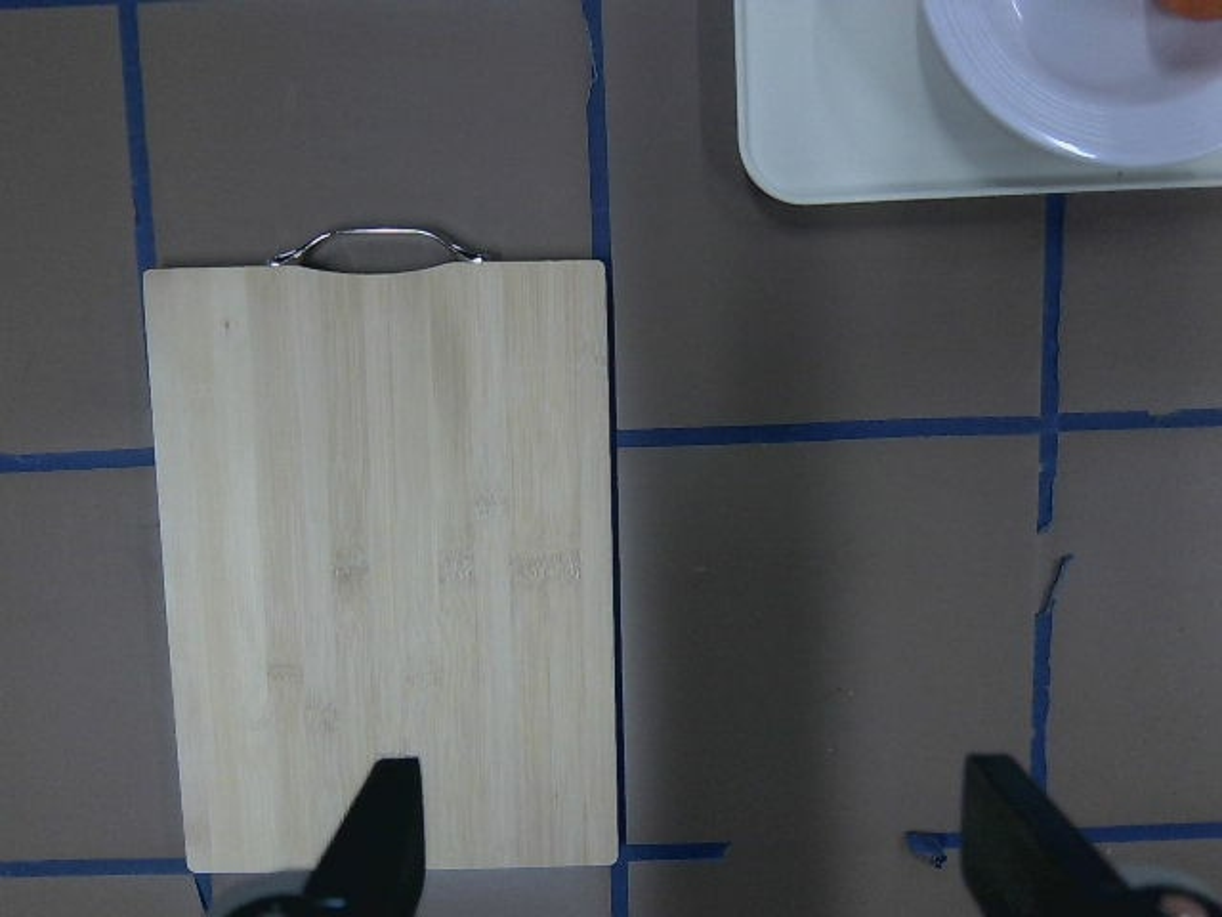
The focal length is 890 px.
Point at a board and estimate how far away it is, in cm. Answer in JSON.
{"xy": [384, 444], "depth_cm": 46.3}
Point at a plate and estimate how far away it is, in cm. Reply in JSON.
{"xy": [1104, 81], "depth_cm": 45.5}
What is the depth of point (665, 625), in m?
0.491
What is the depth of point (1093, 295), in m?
0.470
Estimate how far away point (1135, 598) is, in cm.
49.0
